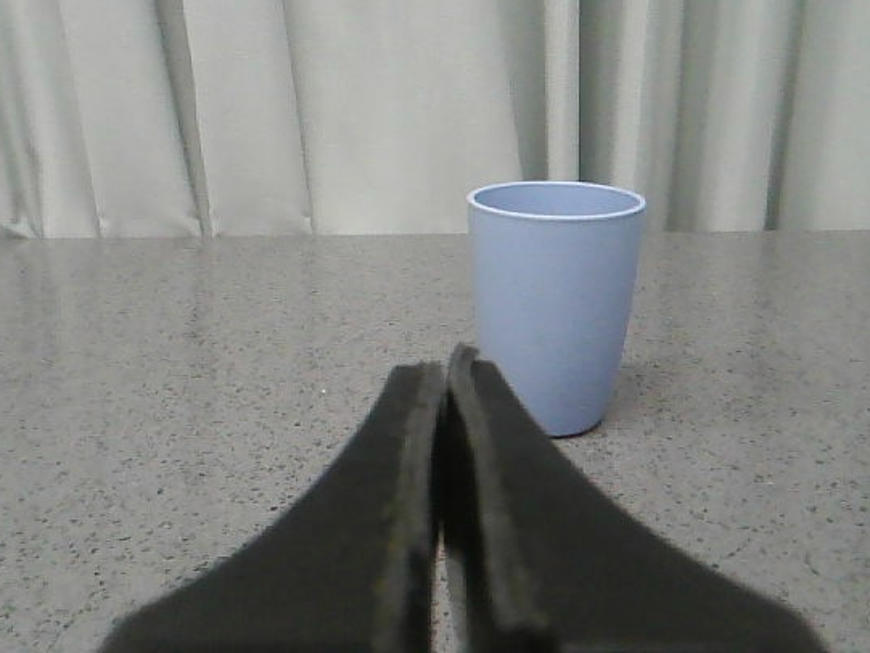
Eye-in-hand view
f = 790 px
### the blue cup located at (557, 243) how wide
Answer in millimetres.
67 millimetres.

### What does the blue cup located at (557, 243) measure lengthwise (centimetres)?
12.1 centimetres.

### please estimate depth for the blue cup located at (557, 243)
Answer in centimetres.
31.9 centimetres.

